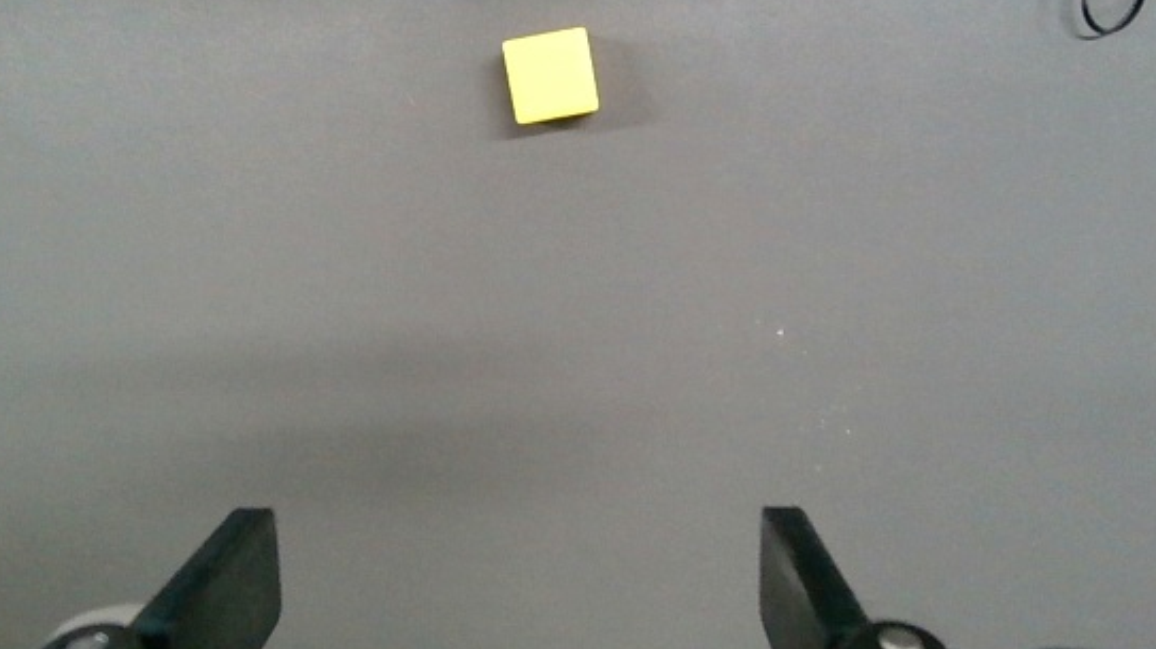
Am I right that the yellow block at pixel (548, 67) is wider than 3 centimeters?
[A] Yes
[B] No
[A]
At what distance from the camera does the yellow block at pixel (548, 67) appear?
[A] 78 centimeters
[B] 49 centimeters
[B]
